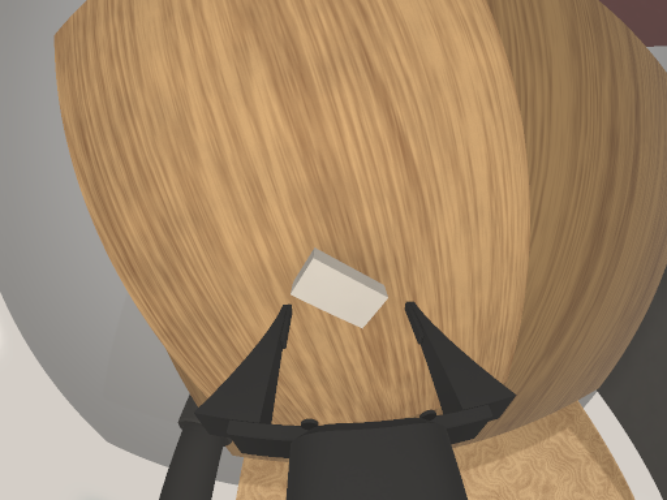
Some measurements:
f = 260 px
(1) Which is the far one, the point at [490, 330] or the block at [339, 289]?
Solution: the point at [490, 330]
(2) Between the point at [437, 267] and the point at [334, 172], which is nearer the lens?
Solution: the point at [334, 172]
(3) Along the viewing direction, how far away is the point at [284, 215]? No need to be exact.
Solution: 19 cm
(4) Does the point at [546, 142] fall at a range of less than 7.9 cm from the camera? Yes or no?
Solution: no
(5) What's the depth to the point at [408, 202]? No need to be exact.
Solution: 19 cm
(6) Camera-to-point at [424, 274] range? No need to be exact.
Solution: 21 cm
